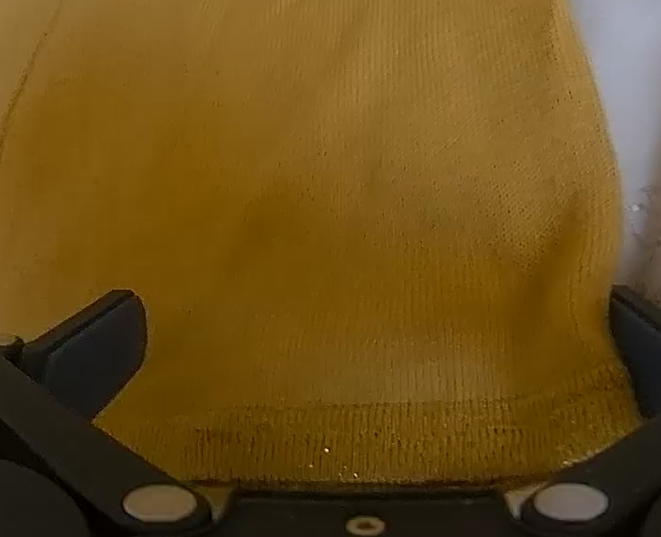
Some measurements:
Question: Need depth of pixel (600, 64) from the camera. In meters, please. Return JSON.
Answer: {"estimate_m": 0.142}

Question: camera to pixel (157, 358) distance pls
In meters, please. Return JSON.
Answer: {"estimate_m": 0.164}

Question: Camera-to-pixel (403, 372) range? In meters, please. Return JSON.
Answer: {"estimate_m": 0.138}

Question: How far is pixel (465, 397) located from pixel (157, 358)? In meters, please. Return JSON.
Answer: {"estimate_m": 0.075}

Question: Okay, pixel (344, 393) versus pixel (94, 443): which one's closer to the camera? Return JSON.
Answer: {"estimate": "pixel (94, 443)"}

Question: Calculate the distance from pixel (344, 393) to pixel (94, 443). In meters, please. Return JSON.
Answer: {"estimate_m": 0.077}

Question: Please report the distance between the lens and pixel (465, 397). In meters, please. Return JSON.
Answer: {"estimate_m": 0.131}

Question: What's the distance from my viewpoint to pixel (509, 298)? In meters, please. Return JSON.
Answer: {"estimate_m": 0.134}

